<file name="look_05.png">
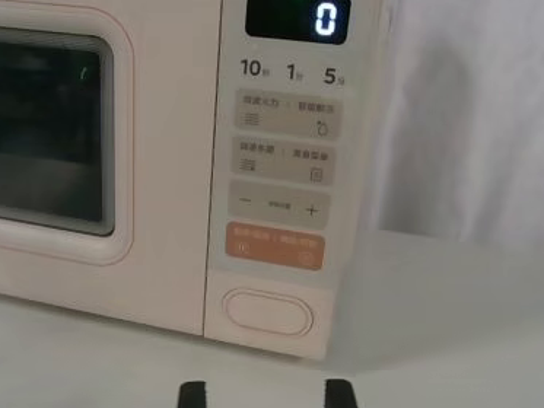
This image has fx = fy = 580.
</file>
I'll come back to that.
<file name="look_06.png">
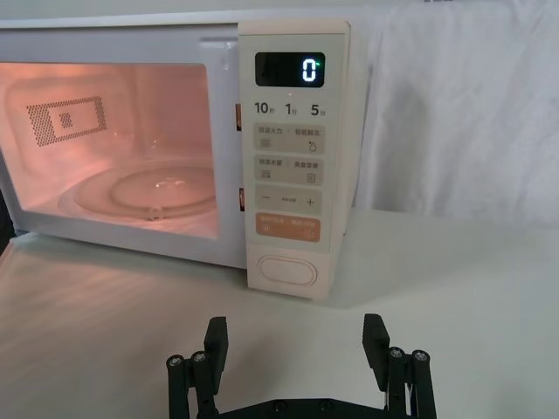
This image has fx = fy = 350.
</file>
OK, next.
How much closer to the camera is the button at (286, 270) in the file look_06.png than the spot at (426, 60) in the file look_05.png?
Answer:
29.7 centimetres.
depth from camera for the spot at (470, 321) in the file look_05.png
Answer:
45.4 centimetres.
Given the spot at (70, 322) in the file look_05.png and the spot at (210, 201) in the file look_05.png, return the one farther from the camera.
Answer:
The spot at (70, 322) in the file look_05.png.
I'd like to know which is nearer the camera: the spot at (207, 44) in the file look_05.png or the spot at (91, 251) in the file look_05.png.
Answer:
The spot at (207, 44) in the file look_05.png.
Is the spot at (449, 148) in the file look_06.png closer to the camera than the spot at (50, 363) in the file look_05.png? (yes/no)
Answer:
No.
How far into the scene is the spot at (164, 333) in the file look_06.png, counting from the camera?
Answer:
31.0 centimetres.
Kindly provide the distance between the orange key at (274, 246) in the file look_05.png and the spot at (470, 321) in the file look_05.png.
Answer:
20.0 centimetres.
